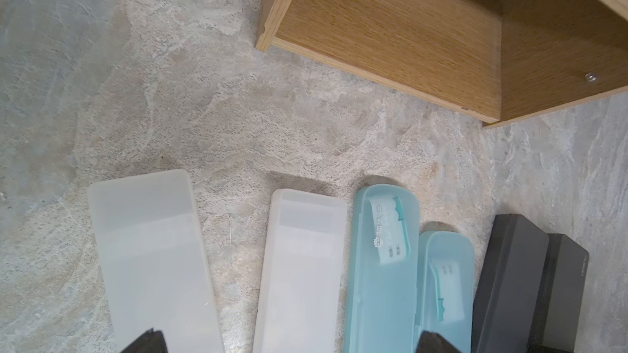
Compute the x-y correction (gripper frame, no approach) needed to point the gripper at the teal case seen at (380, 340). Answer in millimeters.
You'd move 86 millimeters right and 159 millimeters down.
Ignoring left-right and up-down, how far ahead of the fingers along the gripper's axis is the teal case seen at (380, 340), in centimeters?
The teal case seen at (380, 340): 11.2 centimeters.
